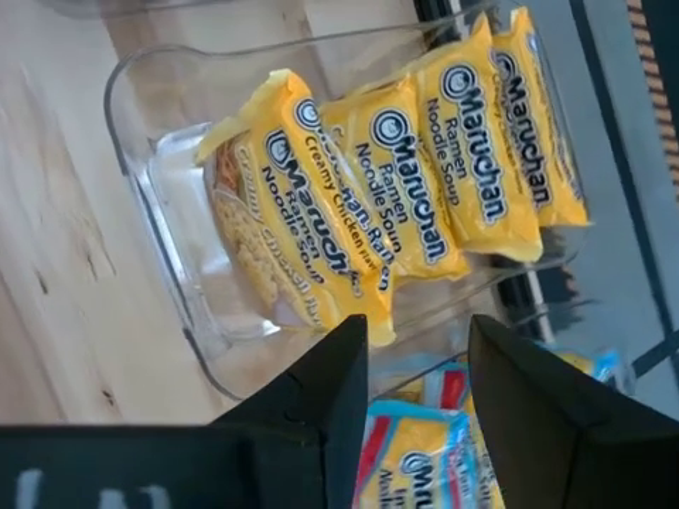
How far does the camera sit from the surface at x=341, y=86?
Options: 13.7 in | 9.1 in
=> 13.7 in
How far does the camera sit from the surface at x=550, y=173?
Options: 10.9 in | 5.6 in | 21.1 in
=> 10.9 in
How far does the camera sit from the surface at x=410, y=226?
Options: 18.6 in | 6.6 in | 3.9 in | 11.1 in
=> 11.1 in
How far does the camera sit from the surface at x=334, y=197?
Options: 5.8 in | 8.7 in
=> 8.7 in
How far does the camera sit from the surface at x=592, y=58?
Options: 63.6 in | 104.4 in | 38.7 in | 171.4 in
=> 63.6 in
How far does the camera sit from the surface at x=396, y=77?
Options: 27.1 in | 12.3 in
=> 12.3 in
